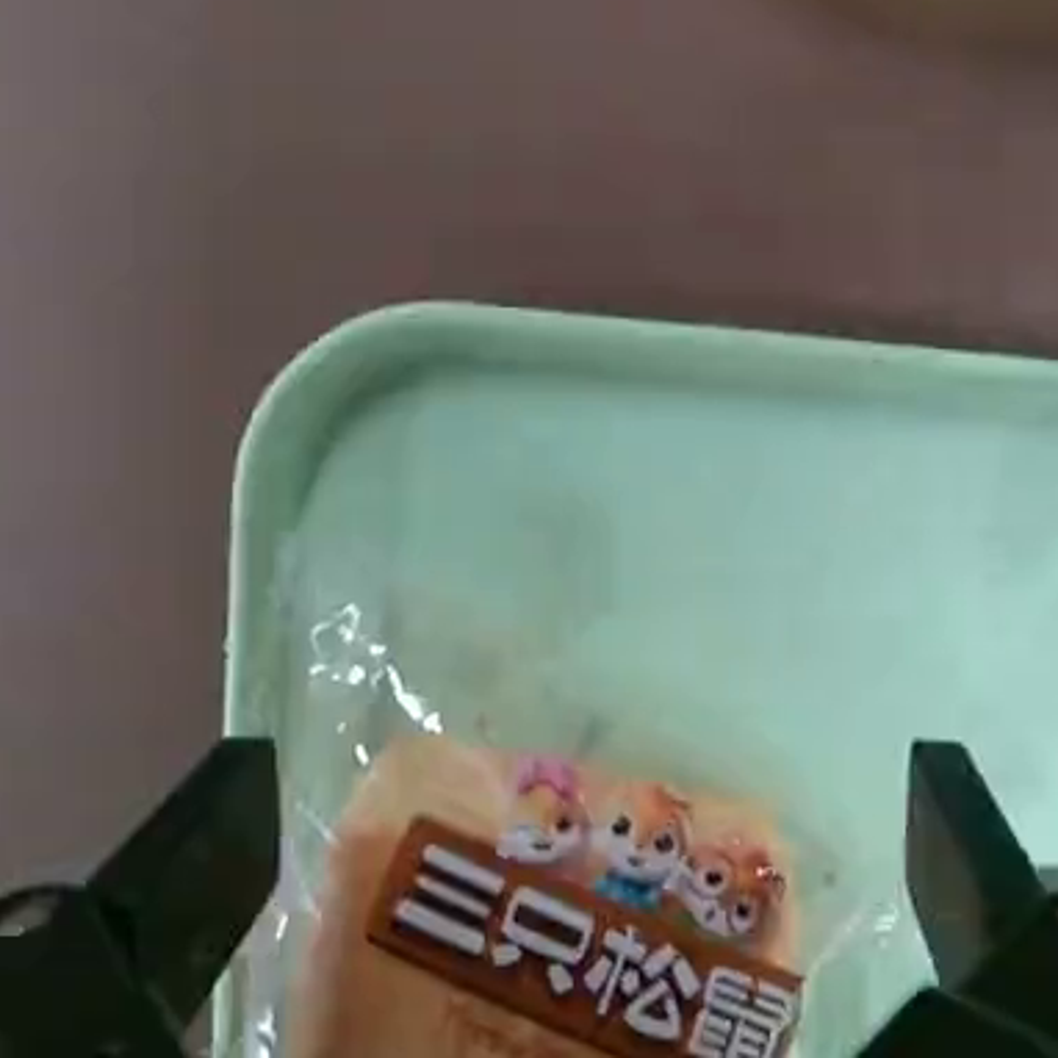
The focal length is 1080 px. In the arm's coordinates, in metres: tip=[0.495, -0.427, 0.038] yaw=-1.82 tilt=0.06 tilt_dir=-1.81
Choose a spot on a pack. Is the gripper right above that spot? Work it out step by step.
Pack: at (583, 918)
Going straight down, the gripper lands at: (598, 756)
Gap right in the image ≈ -0.003 m
Gap up in the image ≈ -0.017 m
Image right, in the arm's axes = (cos(yaw), sin(yaw)) = (cos(-1.82), sin(-1.82)) = (-0.247, -0.969)
Image up, in the arm's axes = (-sin(yaw), cos(yaw)) = (0.969, -0.247)
Move = gap right * image right + gap up * image up = -0.003 * (-0.247, -0.969) + (-0.017) * (0.969, -0.247) = (-0.016, 0.007) m
New position = tip + move = (0.495, -0.427) + (-0.016, 0.007) = (0.479, -0.420) m
Length of the move = sqrt((-0.016)^2 + 0.007^2) = 0.017 m
Lined up (within 0.02 m)? 0.017 < 0.02, so yes
